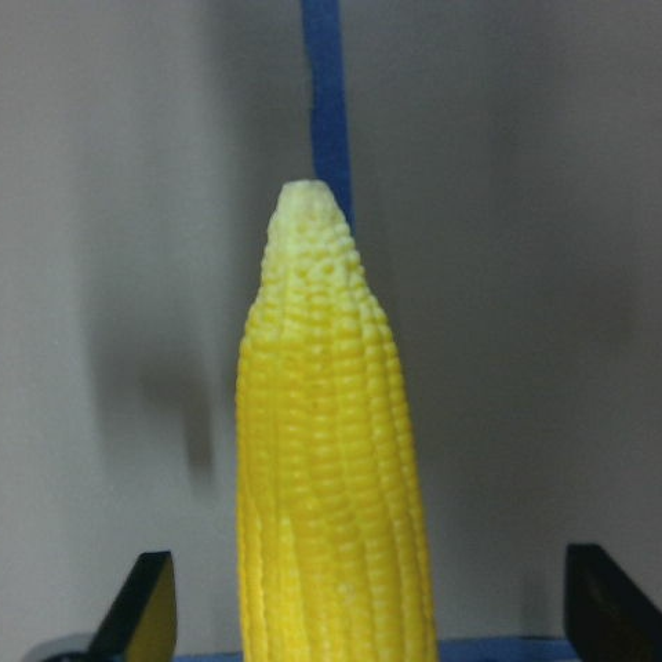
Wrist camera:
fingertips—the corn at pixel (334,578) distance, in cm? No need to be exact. Around 3 centimetres
